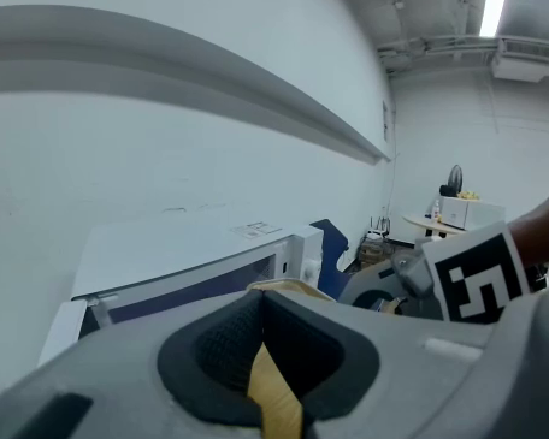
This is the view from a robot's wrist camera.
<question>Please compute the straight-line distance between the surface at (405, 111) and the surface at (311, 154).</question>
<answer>About 291.8 cm.</answer>
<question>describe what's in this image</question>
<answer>A wide-angle gripper view of a white-walled room, with a white boxy appliance on the left, a black-and-white square marker on the right and a small table in the back corner.</answer>
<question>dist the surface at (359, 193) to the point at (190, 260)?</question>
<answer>About 214.0 cm, straight-line.</answer>
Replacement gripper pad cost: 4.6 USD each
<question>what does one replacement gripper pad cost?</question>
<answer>4.6 USD</answer>
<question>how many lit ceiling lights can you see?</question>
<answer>There is one lit ceiling light.</answer>
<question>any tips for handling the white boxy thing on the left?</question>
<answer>Keep it upright, grip with both hands.</answer>
